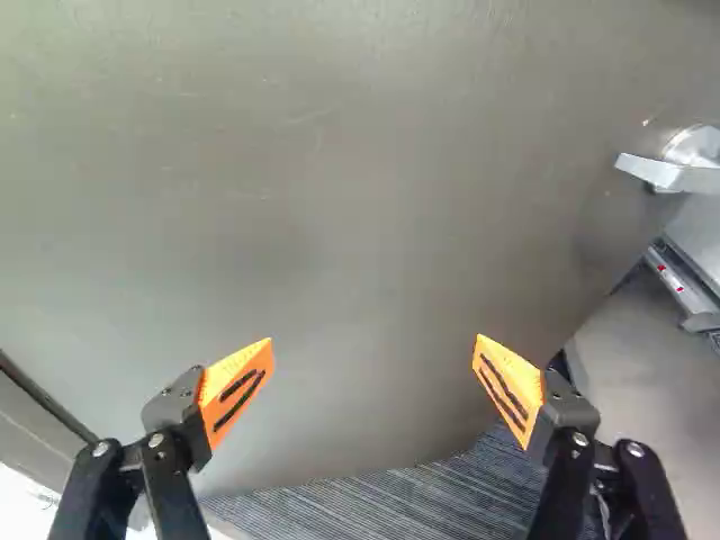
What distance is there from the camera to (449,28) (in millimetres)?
208

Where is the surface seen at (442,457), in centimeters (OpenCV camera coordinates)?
(25.1, 60.7, 92.2)

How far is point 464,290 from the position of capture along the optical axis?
40.0cm

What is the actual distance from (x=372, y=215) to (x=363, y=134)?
0.08 m

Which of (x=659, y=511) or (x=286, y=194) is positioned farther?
(x=286, y=194)

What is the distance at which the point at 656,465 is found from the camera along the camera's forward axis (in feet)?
0.30

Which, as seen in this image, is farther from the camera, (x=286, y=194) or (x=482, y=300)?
(x=482, y=300)

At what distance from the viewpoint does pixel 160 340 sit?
1.201 feet

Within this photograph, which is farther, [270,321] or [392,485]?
[392,485]

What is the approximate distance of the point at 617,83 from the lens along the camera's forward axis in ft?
0.83

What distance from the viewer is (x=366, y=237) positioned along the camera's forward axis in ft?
1.04

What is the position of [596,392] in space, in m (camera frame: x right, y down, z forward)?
(0.939, 0.459, 1.095)

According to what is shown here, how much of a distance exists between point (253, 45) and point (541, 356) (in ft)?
2.23

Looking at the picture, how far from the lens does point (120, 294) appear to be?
313 mm

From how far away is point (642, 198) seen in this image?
1.135 feet

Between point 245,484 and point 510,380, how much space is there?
95.0 centimetres

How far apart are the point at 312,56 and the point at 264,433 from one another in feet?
2.17
